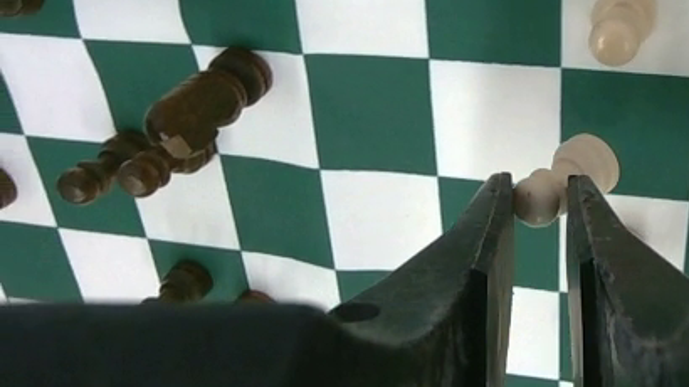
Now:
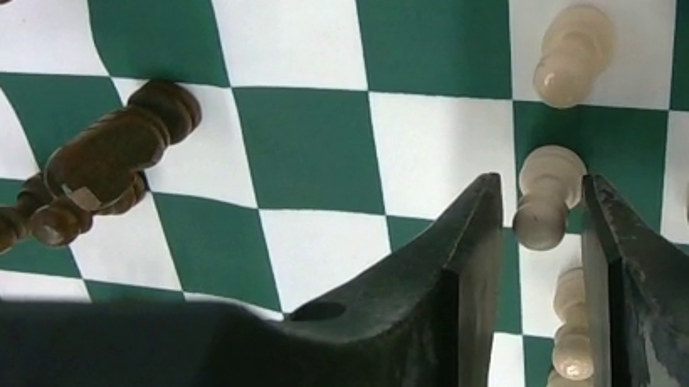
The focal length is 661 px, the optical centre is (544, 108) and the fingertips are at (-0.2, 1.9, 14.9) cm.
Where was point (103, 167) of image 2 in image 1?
[193, 119]
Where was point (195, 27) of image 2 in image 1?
out of view
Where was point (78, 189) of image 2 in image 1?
[173, 136]
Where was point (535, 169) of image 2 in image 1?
[578, 130]
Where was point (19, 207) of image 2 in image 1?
[102, 164]
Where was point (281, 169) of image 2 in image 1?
[343, 131]
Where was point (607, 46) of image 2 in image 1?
[651, 15]
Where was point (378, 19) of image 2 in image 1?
out of view
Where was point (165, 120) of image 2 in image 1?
[243, 82]
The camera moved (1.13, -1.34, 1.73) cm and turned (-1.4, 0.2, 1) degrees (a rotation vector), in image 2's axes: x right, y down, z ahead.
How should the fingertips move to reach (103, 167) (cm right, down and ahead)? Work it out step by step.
Same point in image 1: (193, 119)
Lens distortion: small
With the camera's turn undone = (193, 119) rotated by (1.4, -0.2, -1) degrees = (190, 109)
Parallax in x = 190 - 103 = 87 px
Pixels from centre = 190 - 544 = -354 px
Depth = (focal length * move right - pixels from centre * move ahead) / parallax = (661 * 1.13 - (-354) * 1.73) / 87 = (746.93 - (-612.42)) / 87 = 1359.35 / 87 = 15.6 cm
Right of the camera ~ -10.6 cm
Down from the camera ~ 1.4 cm
Offset = (right, down, depth) - fingertips = (-10.6, 1.4, 15.6) - (-0.2, 1.9, 14.9) = (-10.4, -0.5, 0.7) cm
Between the fingers? no
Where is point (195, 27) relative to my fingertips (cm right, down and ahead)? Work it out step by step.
Same point in image 1: out of view, so can't triangulate
Depth ~ 16.5 cm
Right of the camera = (x - centre x) * depth / focal length = (195 - 544) * 16.5 / 661 = -8.7 cm
Down from the camera = (y - centre y) * depth / focal length = (27 - 108) * 16.5 / 661 = -2.0 cm
Offset = (right, down, depth) - fingertips = (-8.7, -2.0, 16.5) - (-0.2, 1.9, 14.9) = (-8.5, -3.9, 1.6) cm
Between the fingers? no
